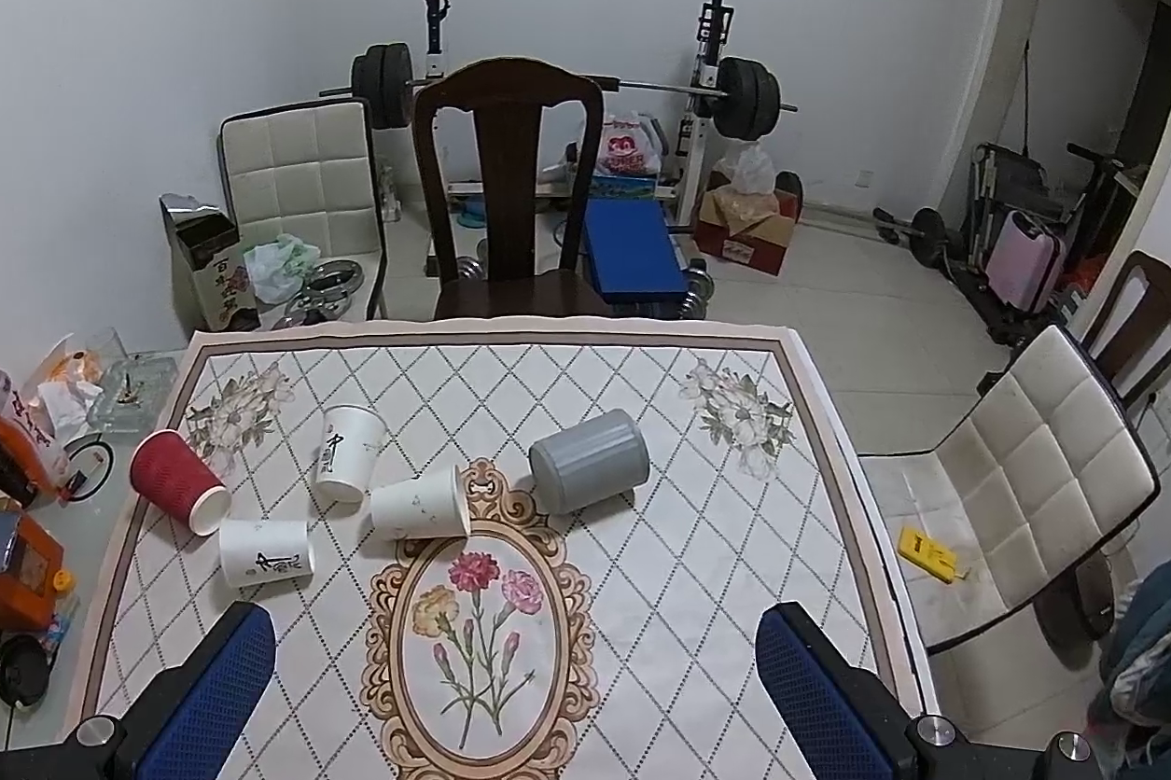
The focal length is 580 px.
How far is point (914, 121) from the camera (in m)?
2.003
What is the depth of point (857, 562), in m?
0.560
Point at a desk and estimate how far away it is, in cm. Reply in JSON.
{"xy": [707, 555], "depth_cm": 57.2}
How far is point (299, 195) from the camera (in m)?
1.319
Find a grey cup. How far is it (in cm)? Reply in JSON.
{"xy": [588, 473], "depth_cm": 55.5}
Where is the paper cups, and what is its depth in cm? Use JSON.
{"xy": [420, 501], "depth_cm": 54.2}
